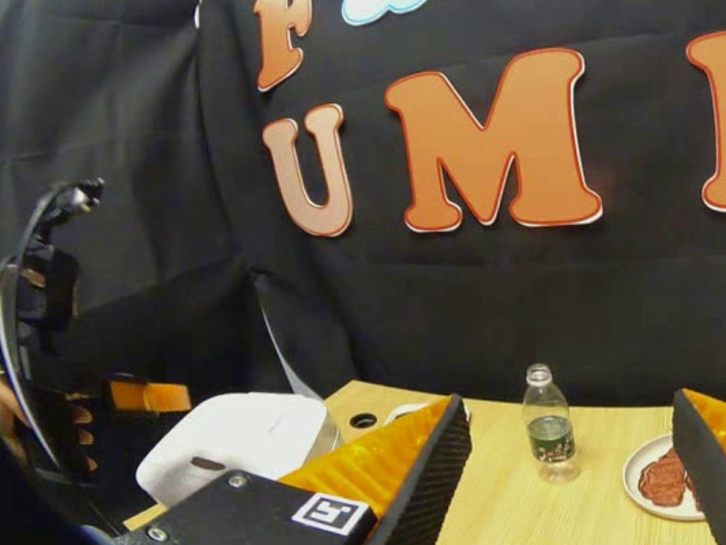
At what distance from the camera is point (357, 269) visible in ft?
3.034

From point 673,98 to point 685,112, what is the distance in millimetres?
30

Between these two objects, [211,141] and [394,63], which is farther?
[211,141]

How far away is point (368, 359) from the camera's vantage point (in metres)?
1.019

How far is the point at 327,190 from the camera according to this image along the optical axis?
2.885 ft

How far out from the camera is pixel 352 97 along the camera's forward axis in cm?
78.3

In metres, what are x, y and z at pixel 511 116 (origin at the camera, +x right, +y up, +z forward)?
(0.225, 0.282, 0.619)

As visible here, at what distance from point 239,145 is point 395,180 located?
39.9 centimetres

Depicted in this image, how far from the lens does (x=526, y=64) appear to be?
0.575 m

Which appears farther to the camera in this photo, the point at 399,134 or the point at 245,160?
the point at 245,160

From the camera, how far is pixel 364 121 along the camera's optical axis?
0.786 meters

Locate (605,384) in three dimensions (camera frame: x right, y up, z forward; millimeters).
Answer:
(416, -251, 684)

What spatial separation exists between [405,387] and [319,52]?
83.4cm

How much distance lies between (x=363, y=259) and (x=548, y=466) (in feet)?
1.852

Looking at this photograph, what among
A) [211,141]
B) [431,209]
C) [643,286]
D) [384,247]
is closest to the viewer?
[643,286]

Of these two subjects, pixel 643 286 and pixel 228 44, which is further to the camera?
pixel 228 44

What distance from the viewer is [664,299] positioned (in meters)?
0.567

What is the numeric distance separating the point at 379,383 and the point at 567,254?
1.953ft

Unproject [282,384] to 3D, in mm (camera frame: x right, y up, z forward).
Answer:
(-300, -418, 1415)

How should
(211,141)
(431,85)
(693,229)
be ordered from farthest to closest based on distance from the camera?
(211,141)
(431,85)
(693,229)

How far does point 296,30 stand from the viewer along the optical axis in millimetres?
787

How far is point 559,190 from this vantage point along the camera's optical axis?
0.617m

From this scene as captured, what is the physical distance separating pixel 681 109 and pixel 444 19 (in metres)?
0.441
